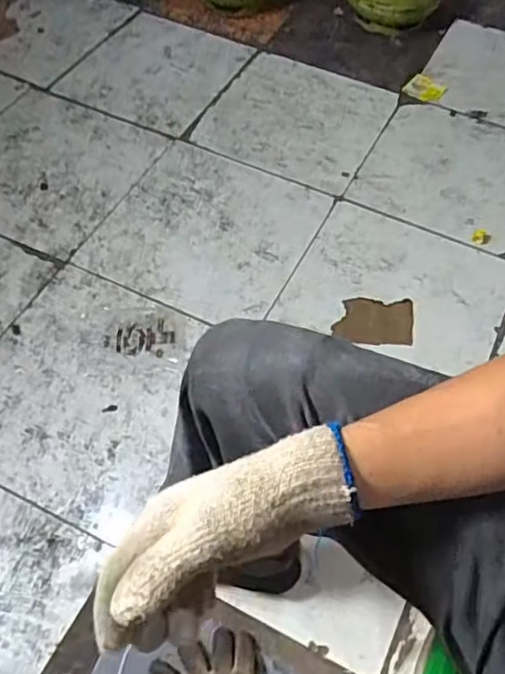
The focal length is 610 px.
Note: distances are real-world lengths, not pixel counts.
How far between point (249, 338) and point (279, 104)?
3.593ft

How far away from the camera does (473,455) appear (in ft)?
1.291

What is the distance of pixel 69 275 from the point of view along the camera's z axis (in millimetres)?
1184

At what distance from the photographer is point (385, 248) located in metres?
1.181

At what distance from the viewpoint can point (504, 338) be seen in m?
1.054

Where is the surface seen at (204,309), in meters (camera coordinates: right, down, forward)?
(-0.087, -0.052, 1.127)

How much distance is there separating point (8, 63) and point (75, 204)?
1.781 ft

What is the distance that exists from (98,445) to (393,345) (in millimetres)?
530

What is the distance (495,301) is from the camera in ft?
3.610

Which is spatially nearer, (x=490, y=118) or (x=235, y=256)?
(x=235, y=256)

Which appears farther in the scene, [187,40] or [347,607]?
[187,40]

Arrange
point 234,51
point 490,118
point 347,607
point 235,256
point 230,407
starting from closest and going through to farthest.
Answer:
point 230,407, point 347,607, point 235,256, point 490,118, point 234,51

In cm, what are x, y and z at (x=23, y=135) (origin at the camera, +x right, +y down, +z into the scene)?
(-51.4, -45.6, 140.7)

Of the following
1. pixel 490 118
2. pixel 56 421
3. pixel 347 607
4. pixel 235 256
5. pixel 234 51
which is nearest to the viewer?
pixel 347 607

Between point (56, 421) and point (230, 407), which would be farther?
point (56, 421)

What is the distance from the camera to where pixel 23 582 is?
35.26 inches

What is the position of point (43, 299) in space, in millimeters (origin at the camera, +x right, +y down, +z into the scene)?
(-383, -71, 1154)

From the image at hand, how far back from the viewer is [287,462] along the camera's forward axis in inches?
15.26

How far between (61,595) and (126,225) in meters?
0.689

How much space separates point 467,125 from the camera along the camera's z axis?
4.441 feet

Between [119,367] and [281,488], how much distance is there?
74.0 cm

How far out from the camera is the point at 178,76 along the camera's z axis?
1504 mm

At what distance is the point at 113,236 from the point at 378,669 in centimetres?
88.7
